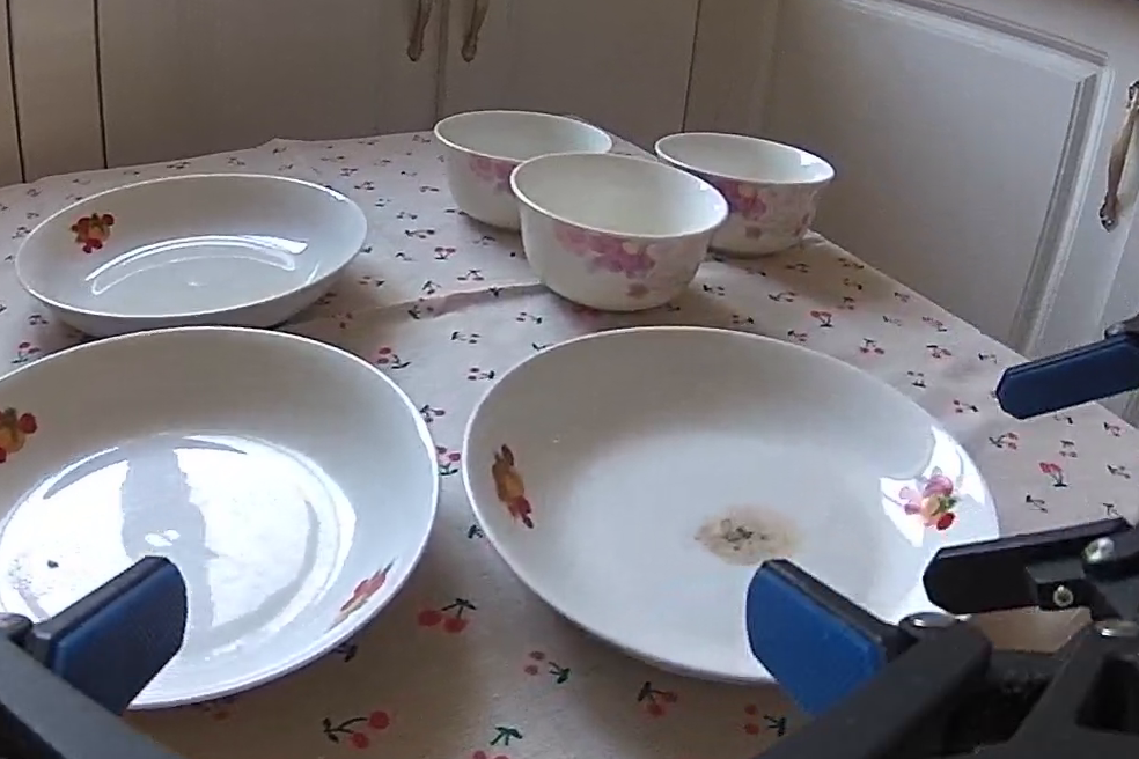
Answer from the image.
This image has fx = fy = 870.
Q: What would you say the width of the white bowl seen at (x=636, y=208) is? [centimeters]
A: 8.9 cm.
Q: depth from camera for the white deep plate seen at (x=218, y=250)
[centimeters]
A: 46.8 cm.
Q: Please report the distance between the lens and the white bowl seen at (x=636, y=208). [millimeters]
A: 463 mm.
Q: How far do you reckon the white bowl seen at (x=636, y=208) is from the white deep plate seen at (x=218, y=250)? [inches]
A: 9.2 in.
